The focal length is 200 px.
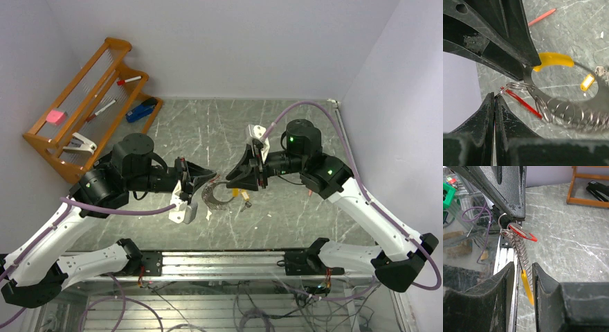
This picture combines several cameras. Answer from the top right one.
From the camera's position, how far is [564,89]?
56.9 centimetres

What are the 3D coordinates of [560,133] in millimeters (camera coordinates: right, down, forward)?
(93, 136, 565)

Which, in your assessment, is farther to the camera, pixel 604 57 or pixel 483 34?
pixel 604 57

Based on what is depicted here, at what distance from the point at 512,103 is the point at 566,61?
1.698 ft

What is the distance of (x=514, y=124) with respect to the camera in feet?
0.29

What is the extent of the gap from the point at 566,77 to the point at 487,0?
423 millimetres

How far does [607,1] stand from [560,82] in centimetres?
23.2

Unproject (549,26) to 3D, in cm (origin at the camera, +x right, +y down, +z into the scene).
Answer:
(7.2, -17.9, 63.3)

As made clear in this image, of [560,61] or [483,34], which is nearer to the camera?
[483,34]

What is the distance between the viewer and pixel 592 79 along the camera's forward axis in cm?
50.6

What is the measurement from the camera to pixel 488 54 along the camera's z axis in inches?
7.37

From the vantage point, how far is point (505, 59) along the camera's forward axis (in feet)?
0.64

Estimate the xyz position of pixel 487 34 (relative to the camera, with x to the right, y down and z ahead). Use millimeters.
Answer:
(-32, -40, 161)

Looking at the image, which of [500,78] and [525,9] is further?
[500,78]

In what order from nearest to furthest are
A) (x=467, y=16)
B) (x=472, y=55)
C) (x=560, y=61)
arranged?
1. (x=467, y=16)
2. (x=472, y=55)
3. (x=560, y=61)

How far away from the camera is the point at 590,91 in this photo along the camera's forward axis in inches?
20.16

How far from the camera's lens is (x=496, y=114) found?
0.343ft

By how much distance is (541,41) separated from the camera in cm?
65.4

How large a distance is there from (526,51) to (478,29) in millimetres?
46

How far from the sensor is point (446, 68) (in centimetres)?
87.4

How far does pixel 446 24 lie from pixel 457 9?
41mm

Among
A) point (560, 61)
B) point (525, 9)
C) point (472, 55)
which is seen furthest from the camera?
point (525, 9)

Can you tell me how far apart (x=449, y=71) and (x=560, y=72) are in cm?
53.8
